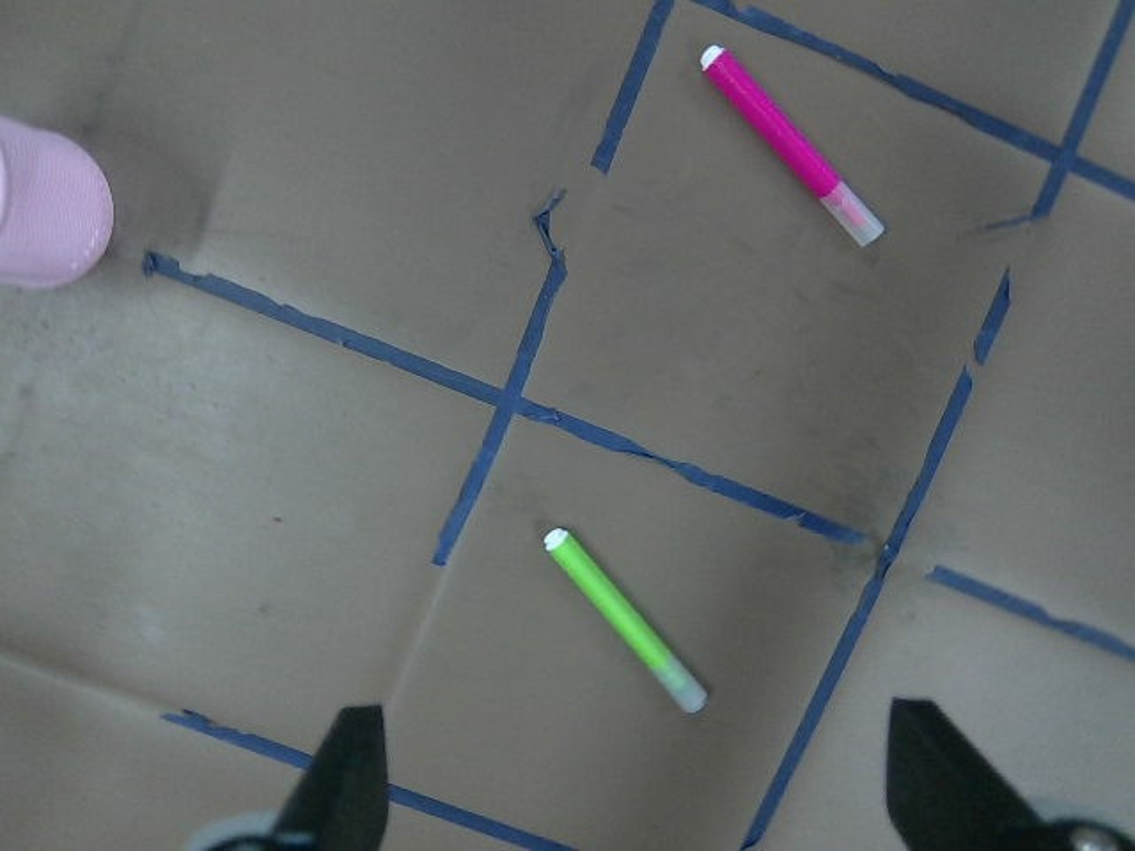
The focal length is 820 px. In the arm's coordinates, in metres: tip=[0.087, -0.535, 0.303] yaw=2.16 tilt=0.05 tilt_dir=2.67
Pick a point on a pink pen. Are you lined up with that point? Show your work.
Pink pen: pixel (722, 70)
Spot straight below the gripper: (570, 492)
Error right in the picture ≈ 0.082 m
Error up in the picture ≈ 0.225 m
Picture right, in the arm's axes = (cos(yaw), sin(yaw)) = (cos(2.16), sin(2.16)) = (-0.556, 0.831)
Picture up, in the arm's axes = (-sin(yaw), cos(yaw)) = (-0.831, -0.556)
Move = error right · picture right + error up · picture up = 0.082 · (-0.556, 0.831) + 0.225 · (-0.831, -0.556) = (-0.233, -0.057) m
Target = tip + move = (0.087, -0.535) + (-0.233, -0.057) = (-0.146, -0.592) m
Distance to move = √((-0.233)² + (-0.057)²) = 0.240 m
Lined up (within 0.02 m)? 0.240 ≥ 0.02, so no
